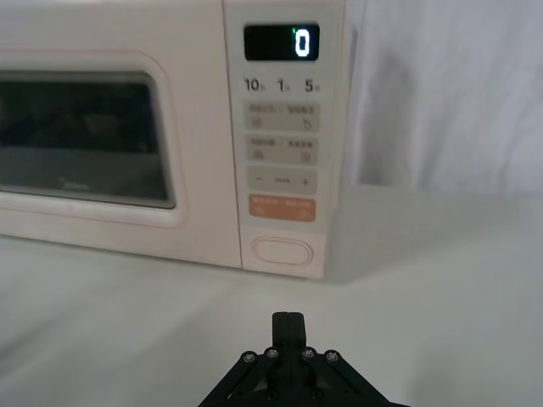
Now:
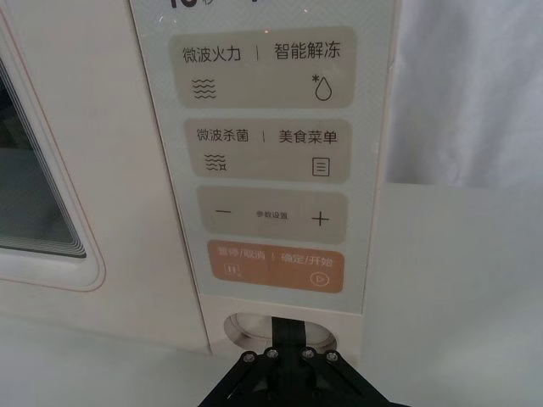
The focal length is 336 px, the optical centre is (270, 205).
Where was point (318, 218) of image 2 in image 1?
[304, 181]
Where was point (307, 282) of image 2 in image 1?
[298, 216]
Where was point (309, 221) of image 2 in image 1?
[300, 183]
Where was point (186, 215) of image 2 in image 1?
[239, 181]
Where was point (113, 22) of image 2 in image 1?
[220, 93]
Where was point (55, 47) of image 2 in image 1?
[190, 100]
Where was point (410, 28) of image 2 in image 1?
[373, 76]
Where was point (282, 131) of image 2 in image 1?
[289, 141]
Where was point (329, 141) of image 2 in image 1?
[309, 146]
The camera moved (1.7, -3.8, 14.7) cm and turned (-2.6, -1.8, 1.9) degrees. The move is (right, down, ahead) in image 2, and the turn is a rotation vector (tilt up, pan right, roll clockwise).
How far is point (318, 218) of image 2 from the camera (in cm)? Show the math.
Match in image 1: (304, 181)
Lens distortion: small
Corrected for the turn = (304, 181) rotated by (2.6, 1.8, -1.9) degrees = (314, 164)
Shift in y = 164 - 218 = -54 px
Pixels from centre = 164 - 205 = -41 px
Depth = (focal length * move down - pixels from centre * move ahead) / shift = (336 * (-3.8) - (-41) * 14.7) / (-54) = (-1276.8 - (-602.7)) / (-54) = -674.1 / (-54) = 12.5 cm
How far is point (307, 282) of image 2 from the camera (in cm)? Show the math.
Match in image 1: (298, 216)
Lens distortion: small
Corrected for the turn = (298, 216) rotated by (2.6, 1.8, -1.9) degrees = (309, 200)
Shift in y = 200 - 282 = -82 px
Pixels from centre = 200 - 205 = -5 px
Depth = (focal length * move down - pixels from centre * move ahead) / shift = (336 * (-3.8) - (-5) * 14.7) / (-82) = (-1276.8 - (-73.5)) / (-82) = -1203.3 / (-82) = 14.7 cm
